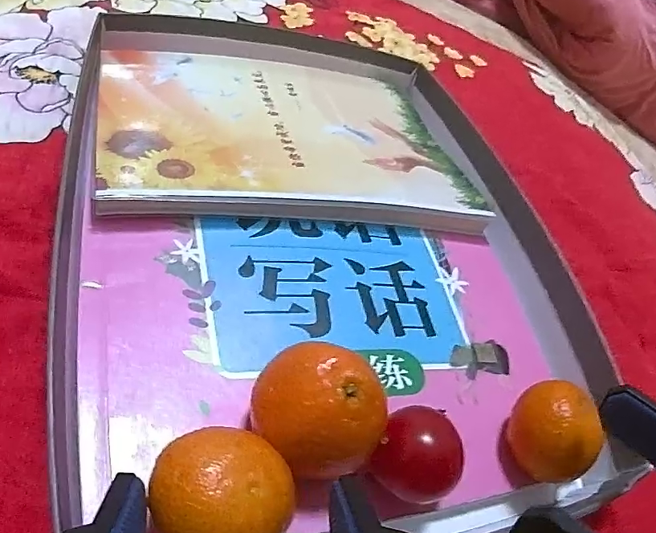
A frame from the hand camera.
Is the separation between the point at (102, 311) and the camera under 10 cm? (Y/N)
N

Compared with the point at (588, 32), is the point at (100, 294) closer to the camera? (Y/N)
Y

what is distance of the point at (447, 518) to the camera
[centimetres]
approx. 15.7 cm

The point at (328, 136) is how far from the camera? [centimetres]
approx. 26.6 cm

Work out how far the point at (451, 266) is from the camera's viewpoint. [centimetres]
approx. 24.5 cm

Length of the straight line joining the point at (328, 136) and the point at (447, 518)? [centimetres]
approx. 19.7 cm

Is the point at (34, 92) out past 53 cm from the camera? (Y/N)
N

